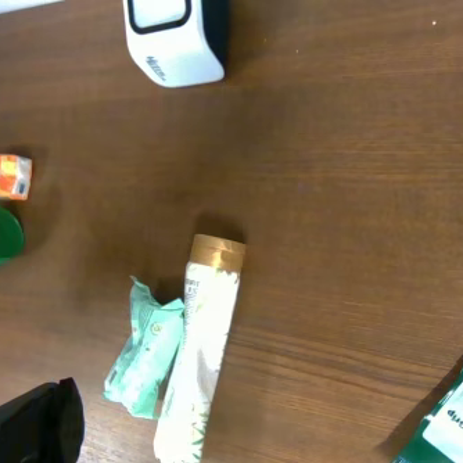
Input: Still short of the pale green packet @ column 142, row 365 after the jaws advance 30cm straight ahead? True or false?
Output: false
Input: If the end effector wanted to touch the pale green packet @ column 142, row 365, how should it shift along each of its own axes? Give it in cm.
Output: 13.6 left, 18.7 down and 24.5 forward
